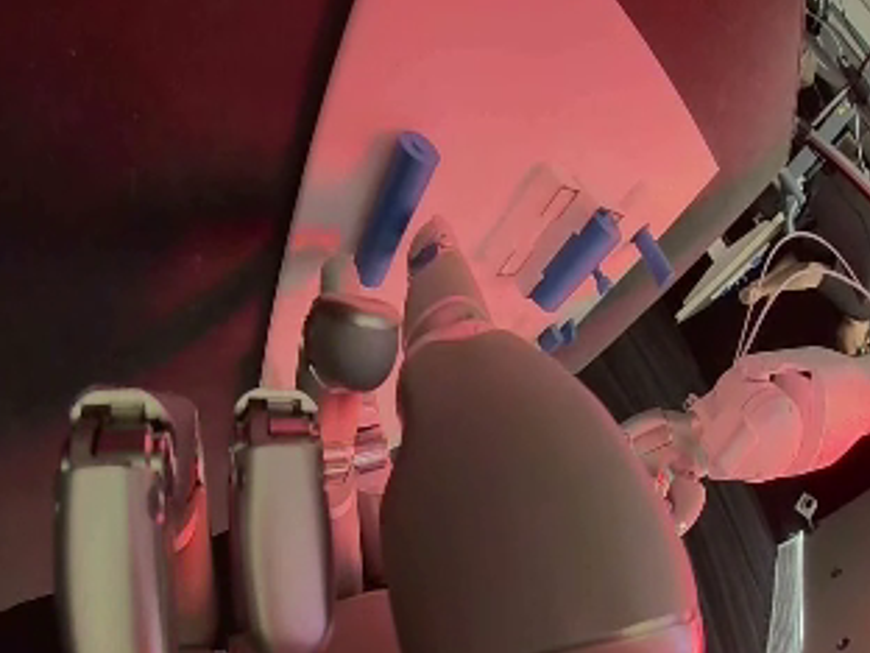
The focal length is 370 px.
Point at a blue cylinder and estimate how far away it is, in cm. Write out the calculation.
Position in the image: (598, 235)
Edge pixels: (535, 301), (616, 220)
Size in pixels = sqrt((616 - 535)^2 + (301 - 220)^2) = 115 px
Real size ≈ 6.1 cm
Distance from the camera = focal length * real size / size in pixels = 370 * 6.1 / 115 = 19.6 cm
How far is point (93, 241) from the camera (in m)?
0.082
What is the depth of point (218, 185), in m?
0.096
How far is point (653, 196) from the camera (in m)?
0.248
